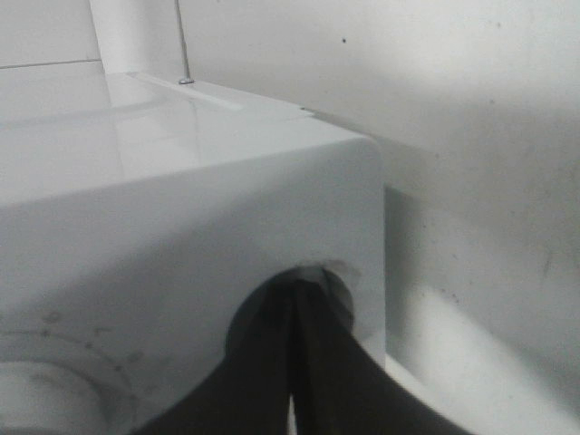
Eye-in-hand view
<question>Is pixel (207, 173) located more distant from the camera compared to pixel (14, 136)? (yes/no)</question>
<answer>No.</answer>
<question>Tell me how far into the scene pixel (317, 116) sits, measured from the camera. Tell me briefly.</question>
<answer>I'd estimate 6.8 inches.</answer>
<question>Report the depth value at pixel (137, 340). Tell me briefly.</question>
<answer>3.8 inches from the camera.</answer>
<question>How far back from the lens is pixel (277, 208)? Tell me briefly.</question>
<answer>4.1 inches or so.</answer>
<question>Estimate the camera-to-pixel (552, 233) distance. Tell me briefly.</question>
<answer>About 3.7 inches from the camera.</answer>
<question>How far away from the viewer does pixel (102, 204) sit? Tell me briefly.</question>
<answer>3.4 inches or so.</answer>
